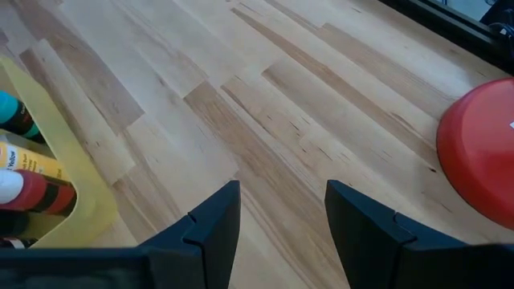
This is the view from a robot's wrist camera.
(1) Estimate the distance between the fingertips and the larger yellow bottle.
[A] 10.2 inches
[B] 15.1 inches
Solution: [A]
